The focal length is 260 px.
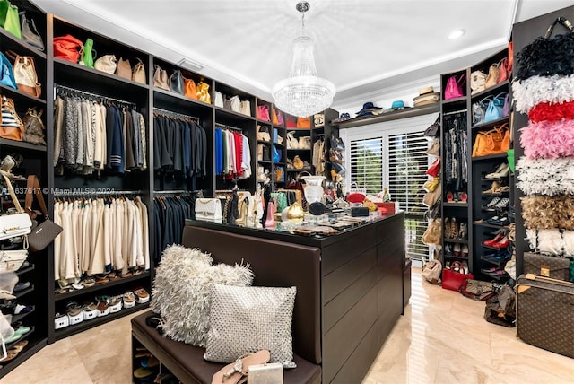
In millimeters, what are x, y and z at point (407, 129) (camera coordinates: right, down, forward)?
(1940, -1002, 4254)

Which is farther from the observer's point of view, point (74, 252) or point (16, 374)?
point (74, 252)

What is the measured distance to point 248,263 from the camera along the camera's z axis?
4.66 feet

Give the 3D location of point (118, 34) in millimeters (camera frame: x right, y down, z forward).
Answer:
(-1820, -1703, 2863)

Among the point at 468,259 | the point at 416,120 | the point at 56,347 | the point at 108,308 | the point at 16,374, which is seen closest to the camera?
the point at 16,374

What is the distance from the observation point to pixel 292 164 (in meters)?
5.02

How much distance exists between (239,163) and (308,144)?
1.56 m

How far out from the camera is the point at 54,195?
93.4 inches

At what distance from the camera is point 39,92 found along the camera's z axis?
2.18 metres

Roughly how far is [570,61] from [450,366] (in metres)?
2.35

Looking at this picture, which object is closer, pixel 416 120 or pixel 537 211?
pixel 537 211

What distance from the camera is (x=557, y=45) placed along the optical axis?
195 centimetres

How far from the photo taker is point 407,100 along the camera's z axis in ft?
14.1

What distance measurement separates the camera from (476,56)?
11.0 ft

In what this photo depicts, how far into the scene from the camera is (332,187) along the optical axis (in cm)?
288

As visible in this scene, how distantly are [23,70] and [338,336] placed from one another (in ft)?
9.57

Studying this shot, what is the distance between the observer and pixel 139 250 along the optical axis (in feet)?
8.95

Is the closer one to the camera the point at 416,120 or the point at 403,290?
the point at 403,290

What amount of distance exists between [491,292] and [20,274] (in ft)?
14.3

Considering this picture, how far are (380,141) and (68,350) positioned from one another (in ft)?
15.3

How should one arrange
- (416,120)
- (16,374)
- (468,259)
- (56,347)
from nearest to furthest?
(16,374)
(56,347)
(468,259)
(416,120)

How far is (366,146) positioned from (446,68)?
159 centimetres

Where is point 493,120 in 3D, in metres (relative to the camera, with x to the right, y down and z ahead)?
(2.30, -0.79, 2.94)
